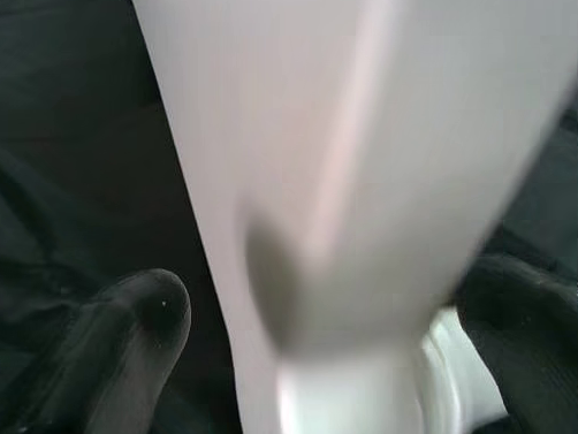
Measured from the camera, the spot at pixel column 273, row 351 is one hundred nine millimetres away.
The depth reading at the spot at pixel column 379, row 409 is one hundred four millimetres.
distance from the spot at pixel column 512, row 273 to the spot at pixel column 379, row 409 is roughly forty-four millimetres
